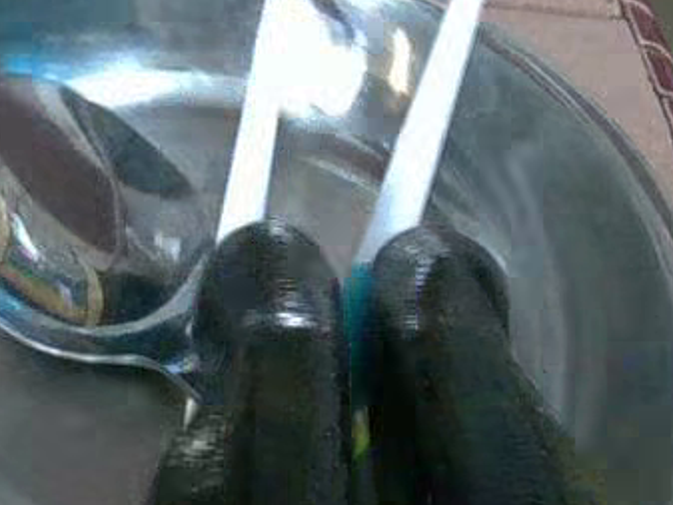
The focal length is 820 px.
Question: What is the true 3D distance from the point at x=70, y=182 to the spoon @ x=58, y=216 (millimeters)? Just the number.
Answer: 8

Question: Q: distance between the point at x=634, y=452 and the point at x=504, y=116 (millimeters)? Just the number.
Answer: 75

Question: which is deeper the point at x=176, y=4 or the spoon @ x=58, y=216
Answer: point at x=176, y=4

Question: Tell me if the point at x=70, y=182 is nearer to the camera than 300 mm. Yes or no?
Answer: Yes

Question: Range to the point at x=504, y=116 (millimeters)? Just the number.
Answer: 166

